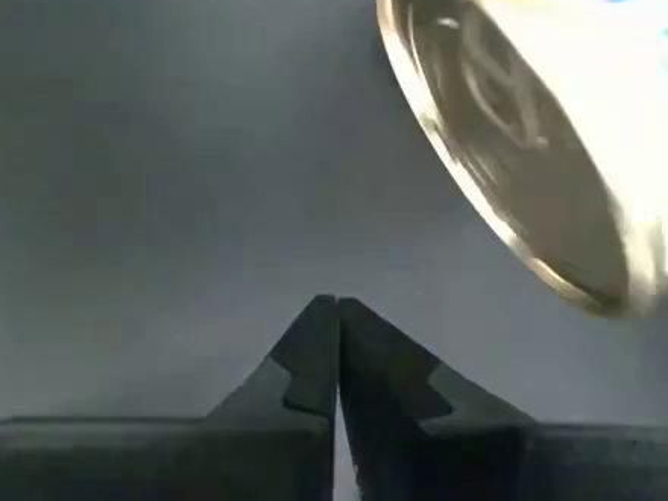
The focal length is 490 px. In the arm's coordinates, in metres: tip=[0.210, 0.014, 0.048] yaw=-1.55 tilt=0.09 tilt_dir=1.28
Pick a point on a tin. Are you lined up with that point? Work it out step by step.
Tin: at (583, 63)
Where the gripper would land: (340, 233)
Error right in the picture ≈ 0.031 m
Error up in the picture ≈ 0.053 m
Picture right, in the arm's axes = (cos(yaw), sin(yaw)) = (cos(-1.55), sin(-1.55)) = (0.021, -1.000)
Picture up, in the arm's axes = (-sin(yaw), cos(yaw)) = (1.000, 0.021)
Move = error right * picture right + error up * picture up = 0.031 * (0.021, -1.000) + 0.053 * (1.000, 0.021) = (0.054, -0.030) m
New position = tip + move = (0.210, 0.014) + (0.054, -0.030) = (0.264, -0.016) m
Distance to move = sqrt(0.054^2 + (-0.030)^2) = 0.062 m
Lined up (within 0.02 m)? 0.062 >= 0.02, so no
